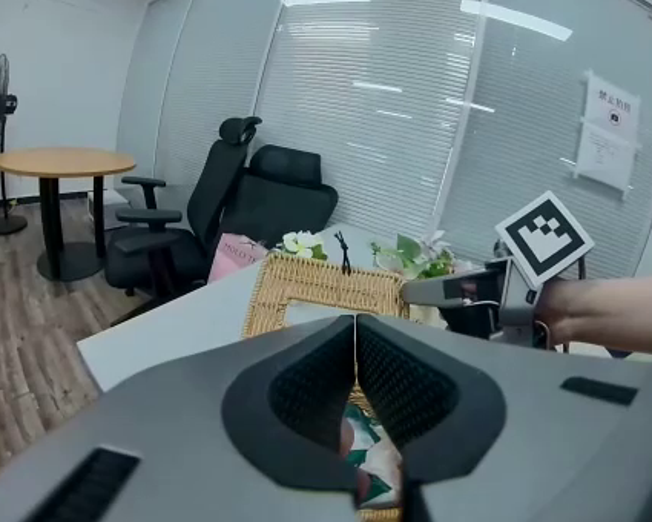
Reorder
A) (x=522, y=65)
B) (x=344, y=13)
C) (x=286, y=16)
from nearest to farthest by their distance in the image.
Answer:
(x=522, y=65) < (x=344, y=13) < (x=286, y=16)

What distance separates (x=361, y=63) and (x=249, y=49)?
778 mm

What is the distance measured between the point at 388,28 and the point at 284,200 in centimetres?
97.0

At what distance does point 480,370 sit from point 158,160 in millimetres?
2345

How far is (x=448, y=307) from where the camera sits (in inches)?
8.40

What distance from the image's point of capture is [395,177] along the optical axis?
37.06 inches

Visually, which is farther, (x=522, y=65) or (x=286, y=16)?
(x=286, y=16)

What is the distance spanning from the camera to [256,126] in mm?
1152

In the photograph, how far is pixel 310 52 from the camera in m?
0.895

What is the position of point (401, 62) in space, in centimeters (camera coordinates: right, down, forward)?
(32.3, -87.0, 74.8)

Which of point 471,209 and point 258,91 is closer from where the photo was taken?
point 471,209

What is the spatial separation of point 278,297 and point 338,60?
117.1 centimetres

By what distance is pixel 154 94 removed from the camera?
1511mm

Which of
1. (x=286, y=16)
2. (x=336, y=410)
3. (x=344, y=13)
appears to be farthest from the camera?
(x=286, y=16)

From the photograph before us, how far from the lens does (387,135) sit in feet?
2.927

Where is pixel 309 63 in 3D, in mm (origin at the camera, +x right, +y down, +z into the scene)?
(-115, -996, 918)

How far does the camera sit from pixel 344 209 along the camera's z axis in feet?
3.569

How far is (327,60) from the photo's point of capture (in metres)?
0.876

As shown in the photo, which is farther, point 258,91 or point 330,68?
point 258,91

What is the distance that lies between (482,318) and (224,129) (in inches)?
53.34

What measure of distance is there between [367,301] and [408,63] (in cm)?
106.5

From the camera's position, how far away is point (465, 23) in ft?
1.844

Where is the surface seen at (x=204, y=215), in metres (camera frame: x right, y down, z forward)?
(-0.588, -0.197, 1.055)
